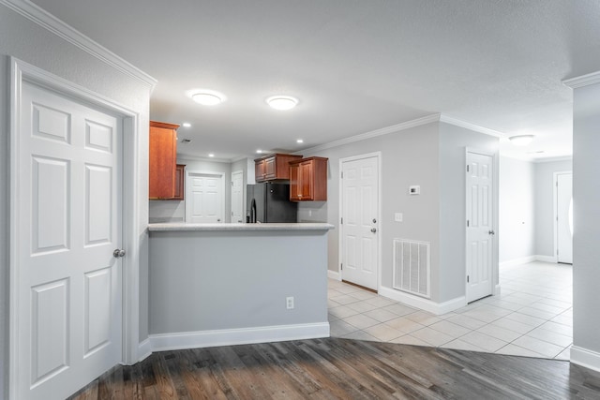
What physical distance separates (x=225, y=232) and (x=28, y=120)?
158 cm

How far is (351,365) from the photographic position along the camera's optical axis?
251 centimetres

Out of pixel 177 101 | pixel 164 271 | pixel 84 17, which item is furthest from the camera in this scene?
pixel 177 101

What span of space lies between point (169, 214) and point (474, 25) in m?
6.34

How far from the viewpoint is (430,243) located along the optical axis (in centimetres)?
382

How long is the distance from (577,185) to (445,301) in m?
1.91

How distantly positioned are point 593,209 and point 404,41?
2.15 m

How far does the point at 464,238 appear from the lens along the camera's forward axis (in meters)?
4.06

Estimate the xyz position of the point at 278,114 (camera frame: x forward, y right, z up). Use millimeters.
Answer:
(3729, -257, 1038)

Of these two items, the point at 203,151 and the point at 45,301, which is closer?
the point at 45,301

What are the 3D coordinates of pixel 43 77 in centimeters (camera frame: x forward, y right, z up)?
(179, -150, 72)

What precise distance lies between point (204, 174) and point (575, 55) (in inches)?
269

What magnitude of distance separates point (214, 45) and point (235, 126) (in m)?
2.24

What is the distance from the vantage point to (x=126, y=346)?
2.46m

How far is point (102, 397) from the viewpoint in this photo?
6.72 ft

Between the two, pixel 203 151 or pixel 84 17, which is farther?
pixel 203 151

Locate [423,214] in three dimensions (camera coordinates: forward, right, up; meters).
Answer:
(3.91, 1.57, -0.18)

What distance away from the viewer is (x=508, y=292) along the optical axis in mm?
4723

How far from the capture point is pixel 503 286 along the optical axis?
5113 millimetres

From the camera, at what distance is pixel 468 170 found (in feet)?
13.5

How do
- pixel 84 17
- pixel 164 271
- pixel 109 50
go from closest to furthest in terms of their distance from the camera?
pixel 84 17 → pixel 109 50 → pixel 164 271

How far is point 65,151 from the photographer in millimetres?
2025

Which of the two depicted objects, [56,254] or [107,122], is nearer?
[56,254]
